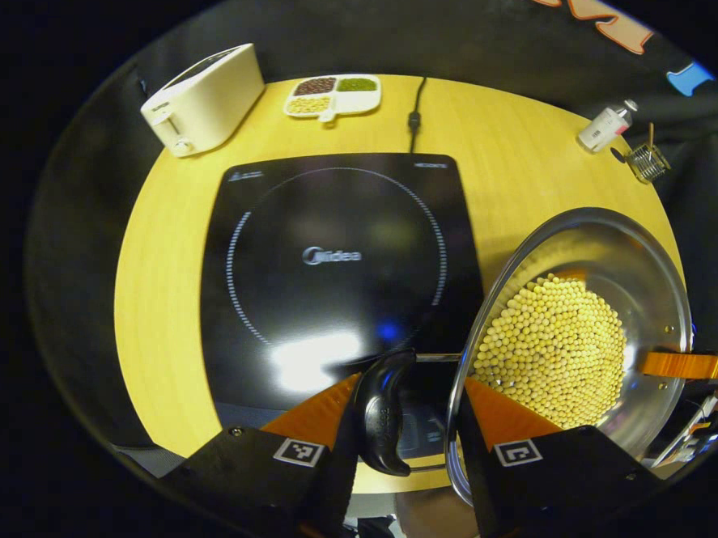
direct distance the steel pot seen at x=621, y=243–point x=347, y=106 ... 312mm.
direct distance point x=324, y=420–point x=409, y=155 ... 247mm.
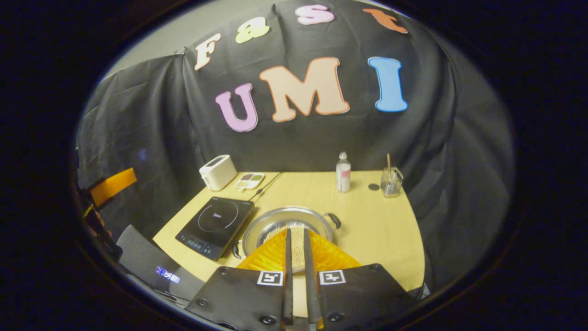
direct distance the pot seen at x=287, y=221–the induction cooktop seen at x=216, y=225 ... 283mm.
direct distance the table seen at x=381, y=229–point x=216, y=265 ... 581mm.
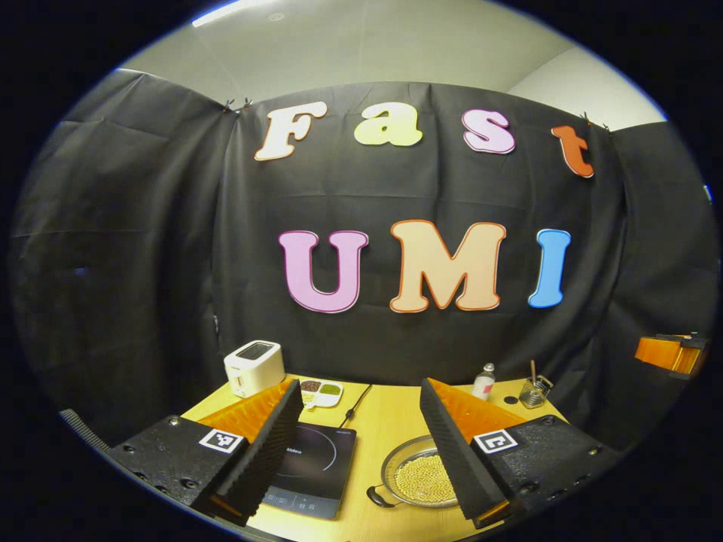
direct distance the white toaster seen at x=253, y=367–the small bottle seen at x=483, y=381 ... 641mm.
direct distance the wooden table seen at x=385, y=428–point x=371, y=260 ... 546mm.
